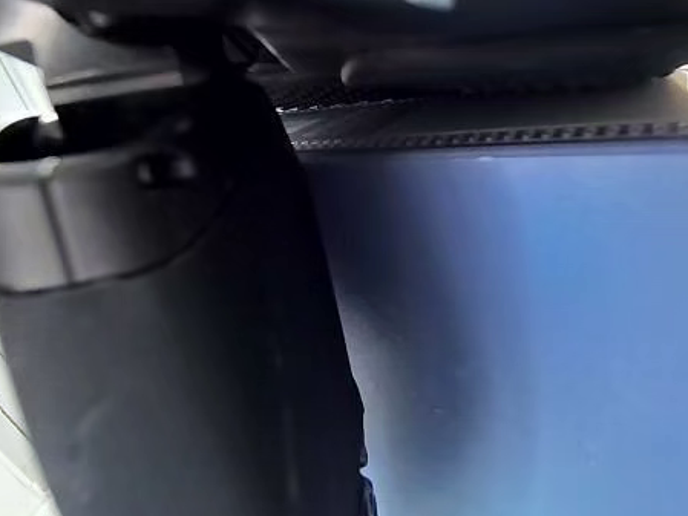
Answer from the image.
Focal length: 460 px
depth of point (635, 337) (cm): 10.4
point (509, 375)/point (77, 84) closer to camera: point (77, 84)
deeper object, point (175, 247) vs point (563, 192): point (563, 192)
3D dist point (63, 464) to point (635, 337) (cm): 11.5
sensor-to-point (204, 319) distance (cm): 6.8
